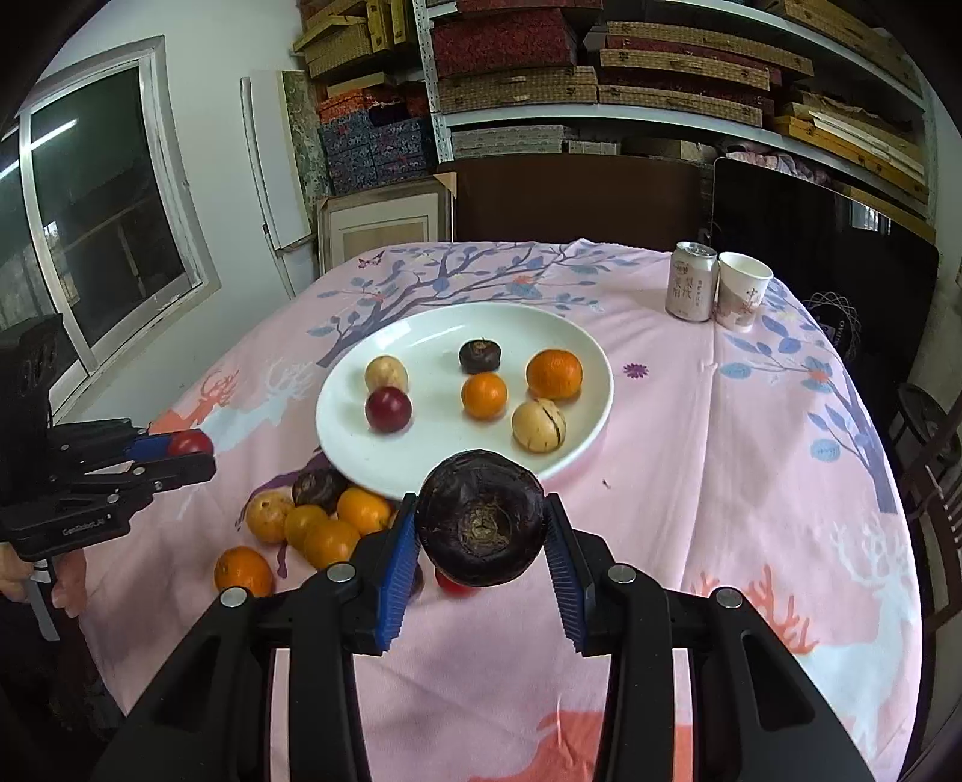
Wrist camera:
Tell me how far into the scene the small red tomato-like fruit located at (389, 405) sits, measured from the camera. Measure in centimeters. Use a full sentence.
The small red tomato-like fruit located at (389, 405) lies at roughly 29.0 cm from the camera.
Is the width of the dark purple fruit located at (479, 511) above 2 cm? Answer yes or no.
Yes.
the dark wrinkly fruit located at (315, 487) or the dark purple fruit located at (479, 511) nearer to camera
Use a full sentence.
Looking at the dark wrinkly fruit located at (315, 487) and the dark purple fruit located at (479, 511), what sits nearer the lens is the dark purple fruit.
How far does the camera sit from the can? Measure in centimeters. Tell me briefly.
From the lens, the can is about 36.6 cm away.
